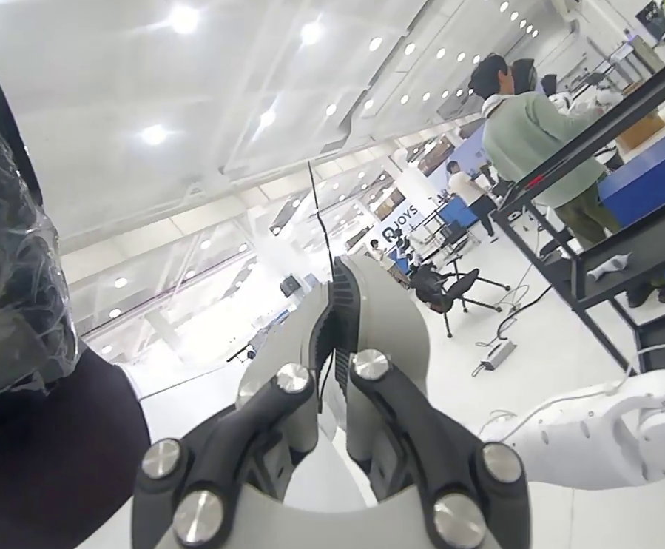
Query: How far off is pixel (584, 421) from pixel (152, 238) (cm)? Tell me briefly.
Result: The distance of pixel (152, 238) from pixel (584, 421) is about 464.8 cm.
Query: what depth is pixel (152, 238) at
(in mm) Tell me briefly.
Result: The camera sees pixel (152, 238) at a depth of 4273 mm.
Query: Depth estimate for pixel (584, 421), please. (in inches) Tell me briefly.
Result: The distance between the lens and pixel (584, 421) is 15.7 in.
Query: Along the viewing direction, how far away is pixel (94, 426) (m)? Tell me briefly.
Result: In camera coordinates, pixel (94, 426) has a depth of 0.193 m.
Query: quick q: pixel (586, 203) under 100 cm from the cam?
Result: No.
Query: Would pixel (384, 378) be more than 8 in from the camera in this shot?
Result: No.
